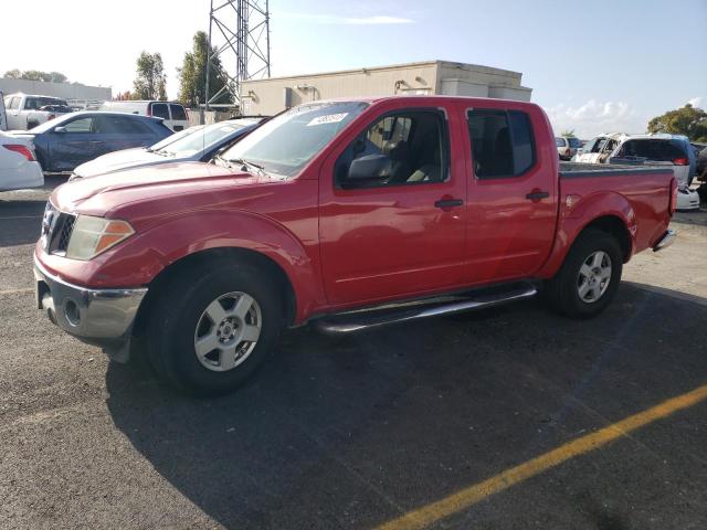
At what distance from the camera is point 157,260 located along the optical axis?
318 cm

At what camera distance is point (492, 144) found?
456 centimetres

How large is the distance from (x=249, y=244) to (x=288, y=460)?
126cm

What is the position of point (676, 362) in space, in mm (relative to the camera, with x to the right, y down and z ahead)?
(2512, 760, 4414)

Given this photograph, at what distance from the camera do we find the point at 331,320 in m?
3.88

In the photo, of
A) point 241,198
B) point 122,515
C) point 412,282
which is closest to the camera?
point 122,515

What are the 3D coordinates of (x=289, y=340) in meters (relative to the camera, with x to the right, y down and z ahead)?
(-0.51, 0.61, 4.55)

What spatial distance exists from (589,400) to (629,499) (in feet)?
3.45

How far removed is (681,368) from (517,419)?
5.69 feet

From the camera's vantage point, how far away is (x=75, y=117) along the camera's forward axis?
12.9 m

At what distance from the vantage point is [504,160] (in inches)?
181

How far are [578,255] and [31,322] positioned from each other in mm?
4670

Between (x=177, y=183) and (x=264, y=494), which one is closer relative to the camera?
(x=264, y=494)

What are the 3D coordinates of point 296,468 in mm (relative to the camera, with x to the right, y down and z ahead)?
(-288, 1032, 2875)

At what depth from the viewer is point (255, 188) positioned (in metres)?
3.49

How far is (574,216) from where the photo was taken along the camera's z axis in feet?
16.1

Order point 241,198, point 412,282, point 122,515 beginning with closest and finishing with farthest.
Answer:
point 122,515
point 241,198
point 412,282

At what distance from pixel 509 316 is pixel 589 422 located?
1957 millimetres

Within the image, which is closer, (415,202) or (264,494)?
(264,494)

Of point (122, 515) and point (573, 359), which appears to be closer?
point (122, 515)

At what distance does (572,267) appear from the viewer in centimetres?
504

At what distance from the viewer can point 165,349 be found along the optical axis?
3264 millimetres

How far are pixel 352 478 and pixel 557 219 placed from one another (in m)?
3.04
